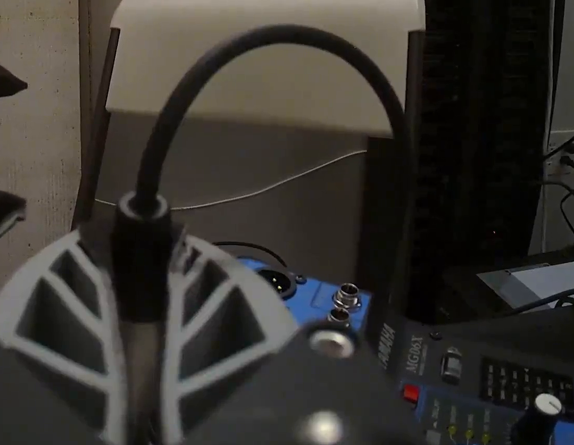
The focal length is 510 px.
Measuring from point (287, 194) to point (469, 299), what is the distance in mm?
414

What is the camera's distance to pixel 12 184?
800mm

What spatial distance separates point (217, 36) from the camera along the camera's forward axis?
73.9 centimetres

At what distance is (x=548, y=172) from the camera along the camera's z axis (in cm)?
133.4

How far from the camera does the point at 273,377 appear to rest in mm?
79

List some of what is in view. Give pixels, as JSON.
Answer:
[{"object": "aux cable", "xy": [146, 256]}]

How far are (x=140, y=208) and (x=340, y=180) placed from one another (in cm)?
111.9

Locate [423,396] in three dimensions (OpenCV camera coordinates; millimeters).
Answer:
(50, 63, 206)

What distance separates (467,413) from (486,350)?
0.038 metres

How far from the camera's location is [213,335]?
94mm

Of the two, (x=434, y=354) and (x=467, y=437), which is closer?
(x=467, y=437)

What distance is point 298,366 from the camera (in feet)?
0.268

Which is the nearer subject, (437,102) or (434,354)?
(434,354)

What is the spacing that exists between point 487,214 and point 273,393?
117.6 centimetres

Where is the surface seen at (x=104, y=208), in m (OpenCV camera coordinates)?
(-0.375, -0.015, 1.052)

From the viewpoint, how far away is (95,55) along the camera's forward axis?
869 millimetres

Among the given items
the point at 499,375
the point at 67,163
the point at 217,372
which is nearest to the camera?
the point at 217,372

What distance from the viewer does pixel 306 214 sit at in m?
1.224
